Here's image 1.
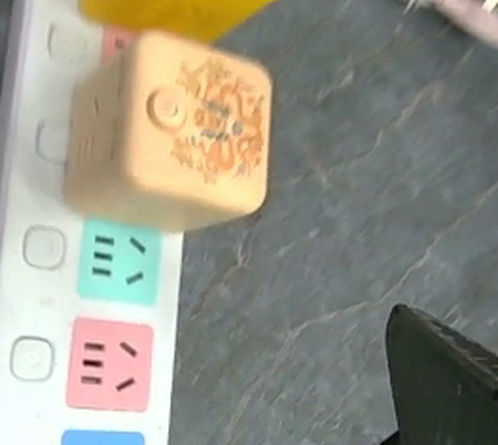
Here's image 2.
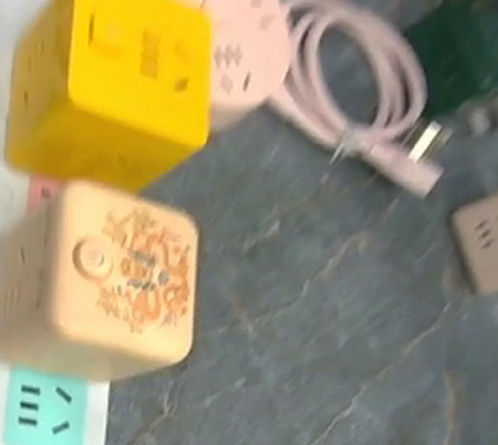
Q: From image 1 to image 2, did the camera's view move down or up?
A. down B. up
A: B.
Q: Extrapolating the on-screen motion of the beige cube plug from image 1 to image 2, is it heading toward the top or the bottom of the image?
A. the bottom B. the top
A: A.
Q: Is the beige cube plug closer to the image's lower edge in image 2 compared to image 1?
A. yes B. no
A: A.
